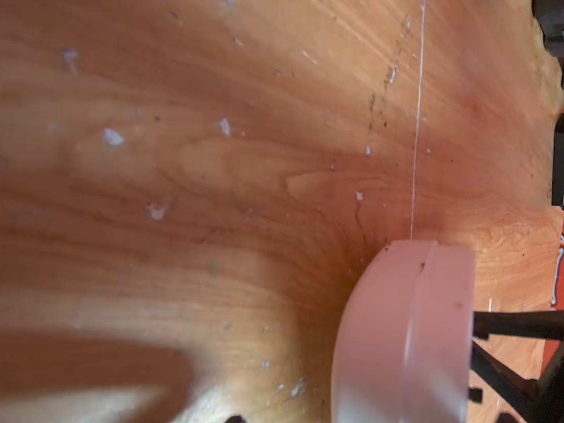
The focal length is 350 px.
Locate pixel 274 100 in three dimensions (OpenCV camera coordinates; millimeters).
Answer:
(-1, -31, 113)

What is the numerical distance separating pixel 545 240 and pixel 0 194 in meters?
0.554

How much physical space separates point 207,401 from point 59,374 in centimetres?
3.9

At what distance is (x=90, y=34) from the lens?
8.4 centimetres

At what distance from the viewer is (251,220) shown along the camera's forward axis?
111 mm

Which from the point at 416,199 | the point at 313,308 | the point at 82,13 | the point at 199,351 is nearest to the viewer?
the point at 82,13

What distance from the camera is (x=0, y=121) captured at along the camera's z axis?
7.7 centimetres

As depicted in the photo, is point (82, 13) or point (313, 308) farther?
point (313, 308)

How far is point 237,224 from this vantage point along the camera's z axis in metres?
0.108

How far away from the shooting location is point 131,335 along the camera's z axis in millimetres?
93

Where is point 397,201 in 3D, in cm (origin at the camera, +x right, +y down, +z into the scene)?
(5.7, -0.5, 16.3)

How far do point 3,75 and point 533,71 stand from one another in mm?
379

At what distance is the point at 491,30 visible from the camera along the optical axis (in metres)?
0.216

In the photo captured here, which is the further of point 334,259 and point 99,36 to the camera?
point 334,259

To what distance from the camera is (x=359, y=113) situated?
138mm

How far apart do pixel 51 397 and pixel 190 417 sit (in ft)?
0.113

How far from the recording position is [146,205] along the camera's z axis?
0.093m

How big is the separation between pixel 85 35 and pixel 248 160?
0.043m

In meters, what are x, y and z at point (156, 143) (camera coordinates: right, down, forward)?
(-0.028, -0.015, 0.093)

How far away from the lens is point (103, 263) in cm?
8.9

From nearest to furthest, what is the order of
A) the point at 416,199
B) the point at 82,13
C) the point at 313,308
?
the point at 82,13 → the point at 313,308 → the point at 416,199

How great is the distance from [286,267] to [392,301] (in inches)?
1.50

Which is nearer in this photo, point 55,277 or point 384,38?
point 55,277
